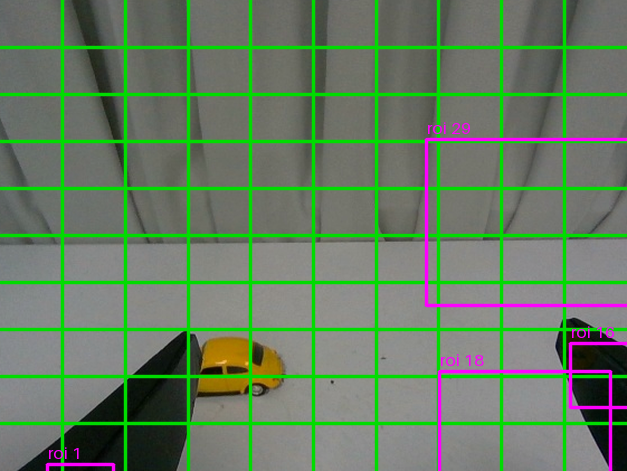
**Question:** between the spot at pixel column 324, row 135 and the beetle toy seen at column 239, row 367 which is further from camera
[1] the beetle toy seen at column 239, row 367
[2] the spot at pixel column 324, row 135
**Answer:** 2

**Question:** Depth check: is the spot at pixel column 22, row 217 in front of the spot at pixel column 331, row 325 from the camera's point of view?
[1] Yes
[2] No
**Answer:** 2

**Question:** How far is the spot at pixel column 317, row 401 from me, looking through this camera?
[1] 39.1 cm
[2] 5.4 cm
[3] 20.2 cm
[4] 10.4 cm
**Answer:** 1

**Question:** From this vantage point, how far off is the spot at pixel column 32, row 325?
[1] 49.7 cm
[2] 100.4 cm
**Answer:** 1

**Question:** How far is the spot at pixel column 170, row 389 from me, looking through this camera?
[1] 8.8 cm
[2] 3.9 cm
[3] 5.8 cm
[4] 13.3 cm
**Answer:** 1

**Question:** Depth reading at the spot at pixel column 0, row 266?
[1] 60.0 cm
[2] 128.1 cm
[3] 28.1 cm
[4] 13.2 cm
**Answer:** 1

